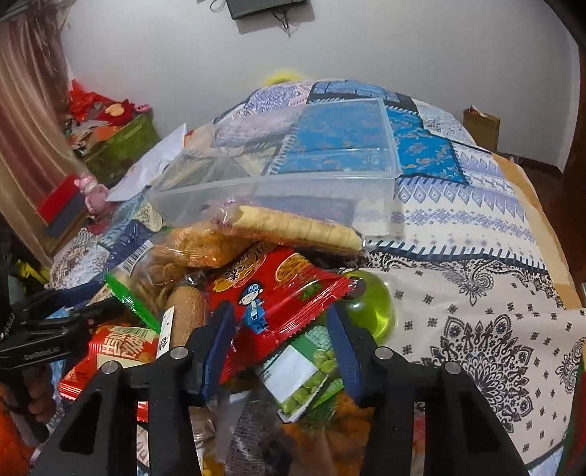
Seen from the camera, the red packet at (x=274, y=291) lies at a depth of 14 cm.
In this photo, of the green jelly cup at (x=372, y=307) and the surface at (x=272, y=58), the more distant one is the surface at (x=272, y=58).
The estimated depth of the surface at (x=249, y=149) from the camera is 40 cm.
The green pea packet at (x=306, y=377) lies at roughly 10 cm from the camera.
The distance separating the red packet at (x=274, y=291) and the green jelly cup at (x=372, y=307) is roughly 6 cm.
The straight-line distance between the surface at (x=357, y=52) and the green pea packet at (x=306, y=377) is 139 cm.
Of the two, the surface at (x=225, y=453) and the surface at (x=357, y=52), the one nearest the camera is the surface at (x=225, y=453).
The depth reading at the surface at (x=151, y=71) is 111 cm.
